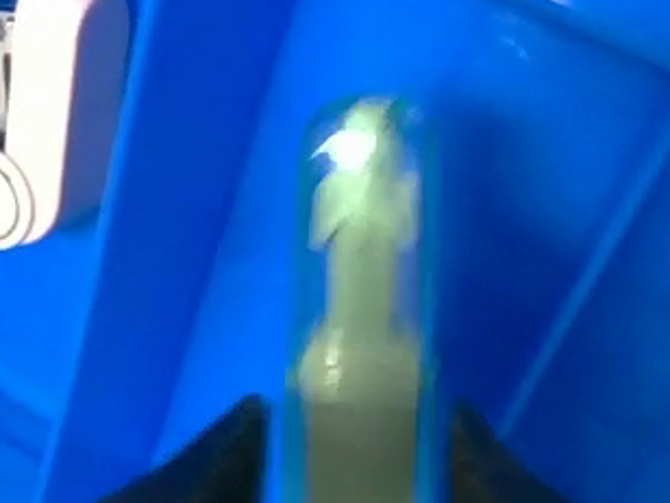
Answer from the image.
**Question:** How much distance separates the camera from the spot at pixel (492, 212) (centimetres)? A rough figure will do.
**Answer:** ~19 cm.

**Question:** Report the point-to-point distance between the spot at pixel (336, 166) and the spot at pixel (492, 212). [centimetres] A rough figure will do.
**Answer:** ~6 cm.

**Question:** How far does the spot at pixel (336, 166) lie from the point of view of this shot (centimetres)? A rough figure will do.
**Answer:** ~14 cm.

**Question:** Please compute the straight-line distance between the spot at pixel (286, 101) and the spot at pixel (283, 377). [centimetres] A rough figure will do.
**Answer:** ~7 cm.

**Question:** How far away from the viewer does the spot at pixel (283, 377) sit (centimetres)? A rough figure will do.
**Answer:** ~23 cm.

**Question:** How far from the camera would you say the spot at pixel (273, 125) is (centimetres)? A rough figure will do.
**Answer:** ~20 cm.

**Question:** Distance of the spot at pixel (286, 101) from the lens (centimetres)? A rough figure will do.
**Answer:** ~20 cm.

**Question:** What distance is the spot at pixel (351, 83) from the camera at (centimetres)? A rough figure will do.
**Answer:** ~19 cm.

